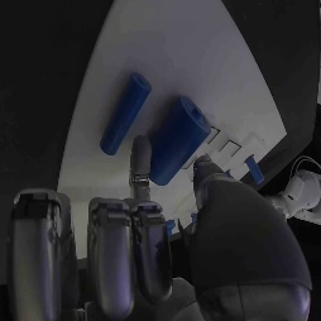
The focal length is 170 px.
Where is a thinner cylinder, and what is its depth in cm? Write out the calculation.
Location: (125, 112)
Edges: (104, 151), (143, 77)
Span in pixels = √((143 - 104)² + (151 - 77)²) = 84 px
Actual span ≈ 4.7 cm
Depth = focal length · actual span / span in pixels = 170 · 4.7 / 84 = 9.5 cm
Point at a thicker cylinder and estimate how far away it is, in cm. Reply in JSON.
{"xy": [179, 138], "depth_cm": 11.9}
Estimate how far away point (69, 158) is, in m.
0.119
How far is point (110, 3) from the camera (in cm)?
6.4
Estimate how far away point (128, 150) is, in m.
0.142
